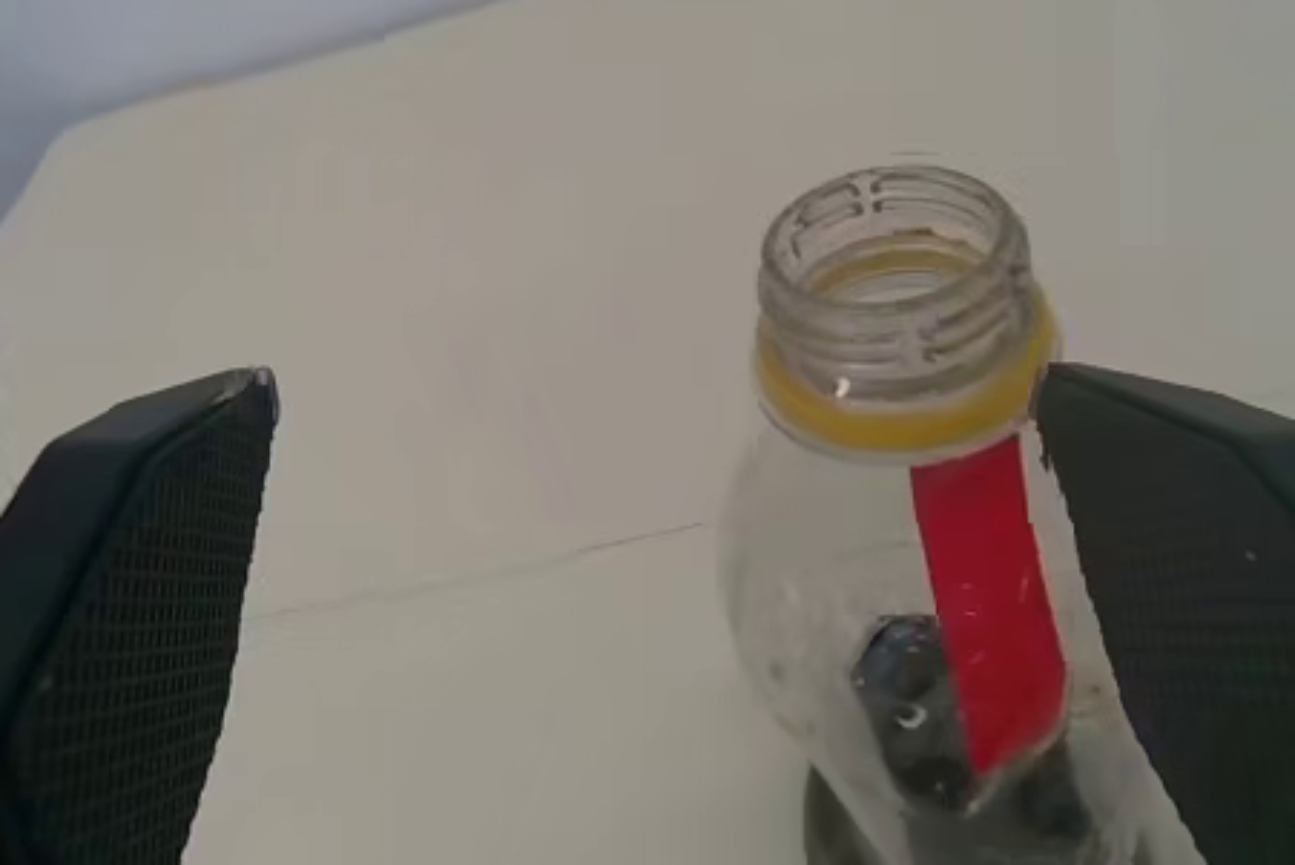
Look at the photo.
The physical width of the red label comes out to 11 millimeters.
